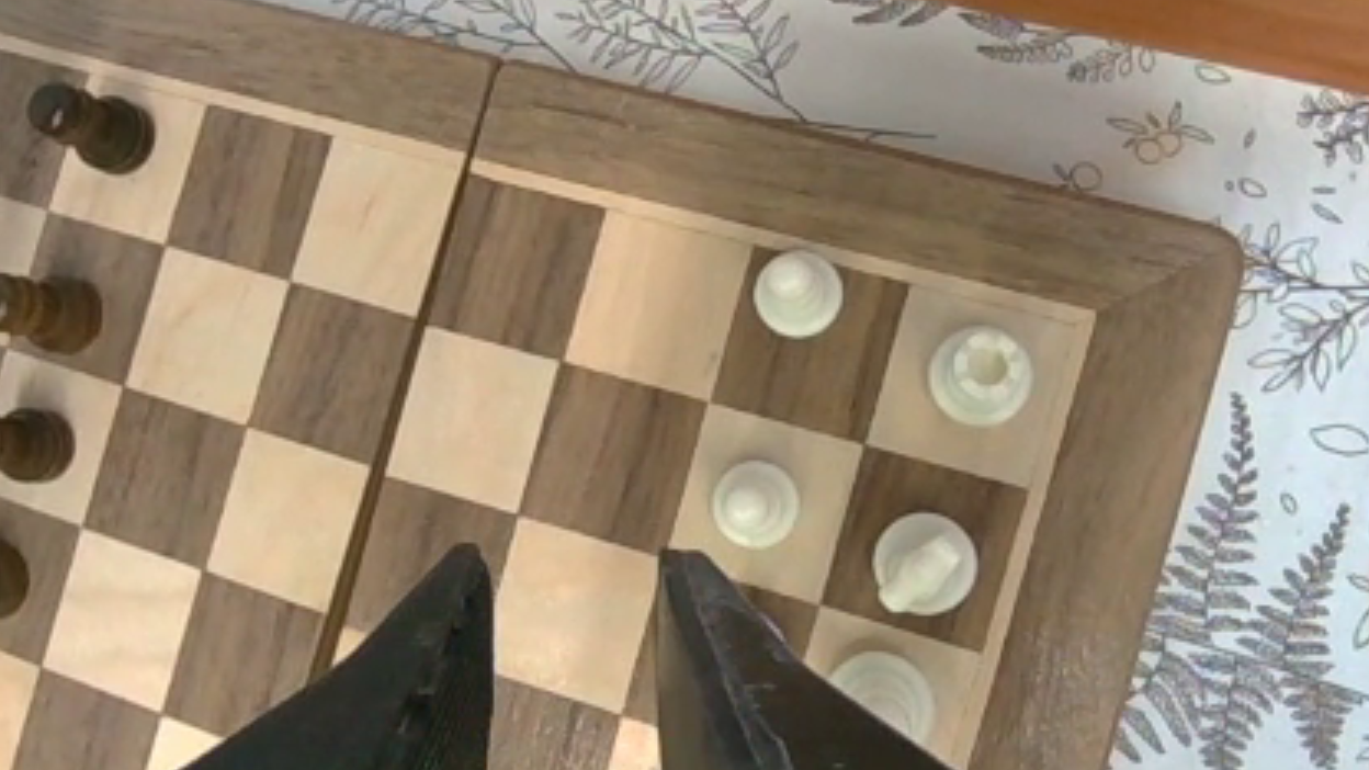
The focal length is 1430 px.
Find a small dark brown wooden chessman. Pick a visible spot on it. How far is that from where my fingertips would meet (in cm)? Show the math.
Where the fingertips would meet: at (575, 586), depth ≈ 14.9 cm
Small dark brown wooden chessman: at (90, 123), depth ≈ 28.1 cm
Ahead = object depth − fingertip depth = 28.1 − 14.9 = 13.2 cm
Right of the fingertips ≈ -9.7 cm
Down from the fingertips ≈ -7.5 cm
Total distance = √(ahead² + right² + down²) = √(13.2² + (-9.7)² + (-7.5)²) = 18.0 cm
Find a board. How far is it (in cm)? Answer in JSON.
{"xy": [439, 353], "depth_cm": 27.9}
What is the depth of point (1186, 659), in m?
0.269
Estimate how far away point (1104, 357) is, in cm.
25.2
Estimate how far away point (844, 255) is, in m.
0.263
